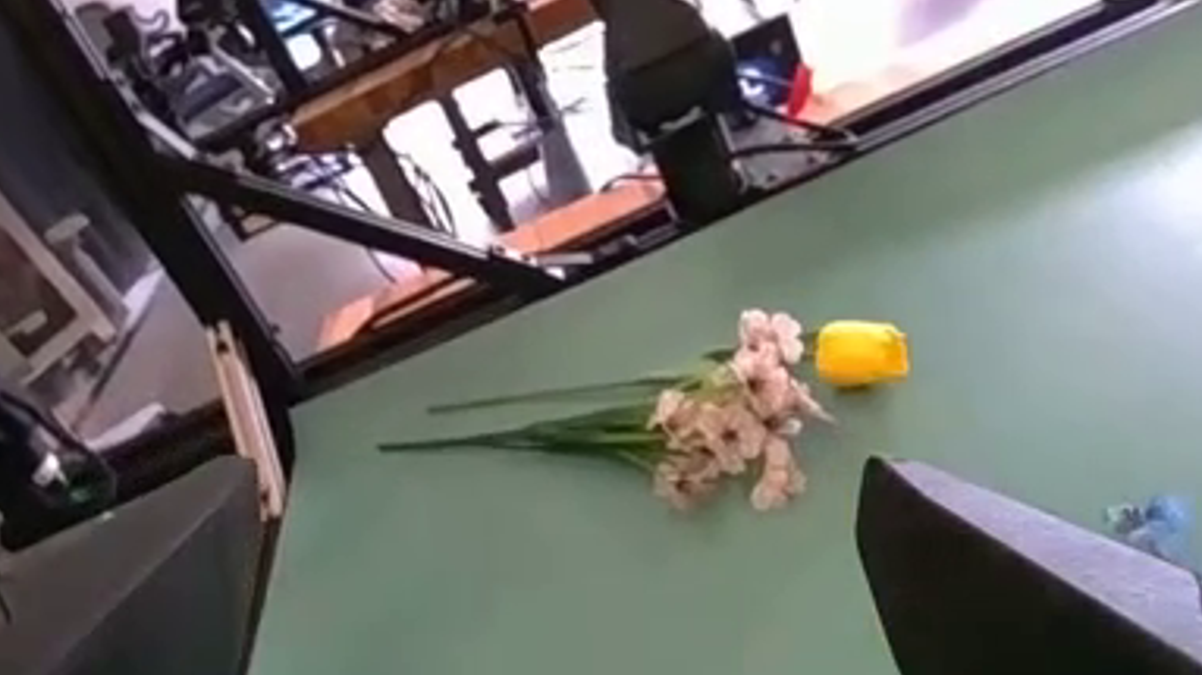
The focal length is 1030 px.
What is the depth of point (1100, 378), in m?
0.474
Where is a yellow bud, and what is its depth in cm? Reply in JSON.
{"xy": [858, 346], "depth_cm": 52.8}
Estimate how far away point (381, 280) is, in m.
0.938
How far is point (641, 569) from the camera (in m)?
0.507
